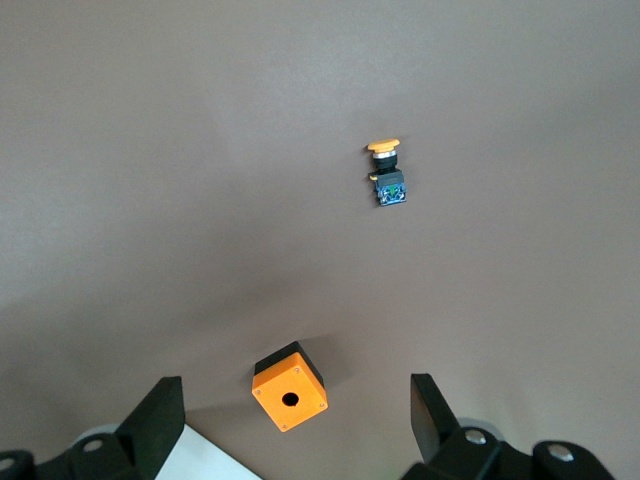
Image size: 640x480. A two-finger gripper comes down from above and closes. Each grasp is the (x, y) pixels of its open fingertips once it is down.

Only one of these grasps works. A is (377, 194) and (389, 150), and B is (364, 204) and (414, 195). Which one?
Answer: B

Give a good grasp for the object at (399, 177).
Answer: [[361, 177], [405, 168]]

